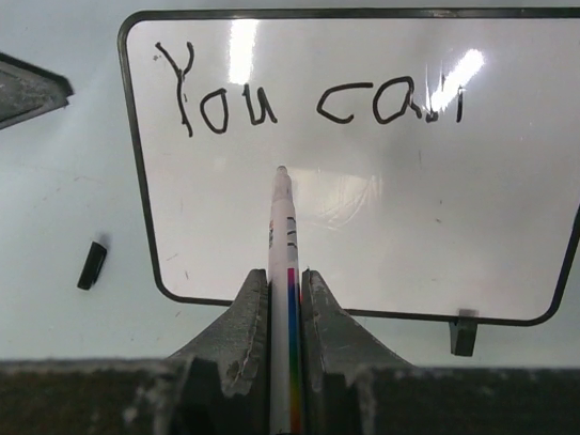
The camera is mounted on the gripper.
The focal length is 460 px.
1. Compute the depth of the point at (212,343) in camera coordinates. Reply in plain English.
In camera coordinates, the point at (212,343) has a depth of 0.086 m.
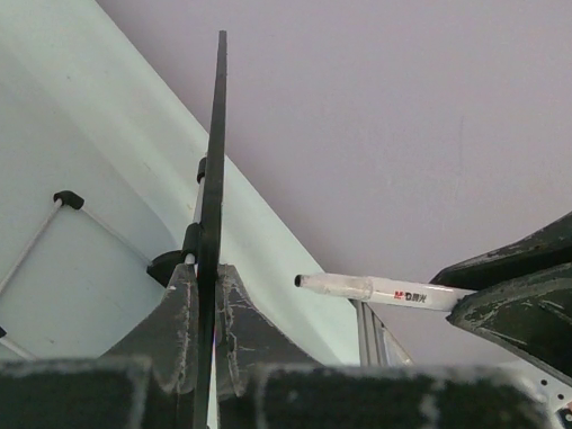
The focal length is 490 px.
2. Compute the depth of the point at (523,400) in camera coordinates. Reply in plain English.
In camera coordinates, the point at (523,400) has a depth of 0.036 m.
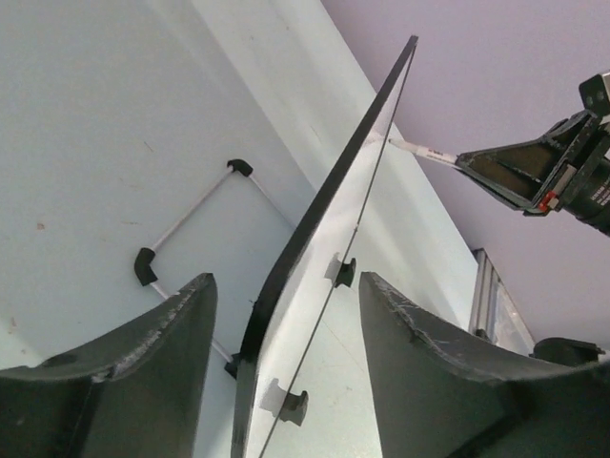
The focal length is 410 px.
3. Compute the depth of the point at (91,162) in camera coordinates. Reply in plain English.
In camera coordinates, the point at (91,162) has a depth of 0.275 m.
